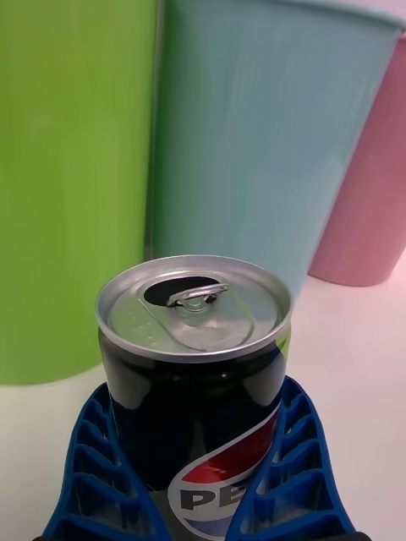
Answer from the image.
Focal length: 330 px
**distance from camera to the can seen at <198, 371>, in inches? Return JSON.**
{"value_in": 3.4}

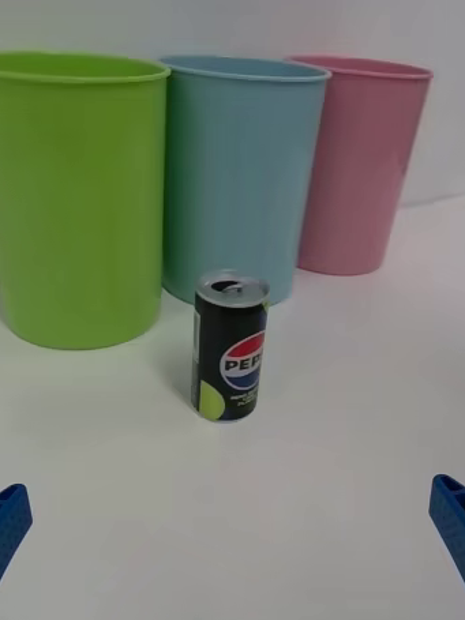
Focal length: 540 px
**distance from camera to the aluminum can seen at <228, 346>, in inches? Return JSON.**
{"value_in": 14.5}

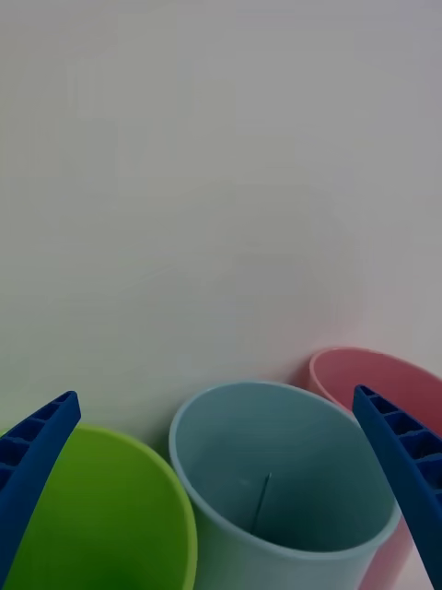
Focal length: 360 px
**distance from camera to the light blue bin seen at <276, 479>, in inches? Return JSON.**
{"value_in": 14.0}

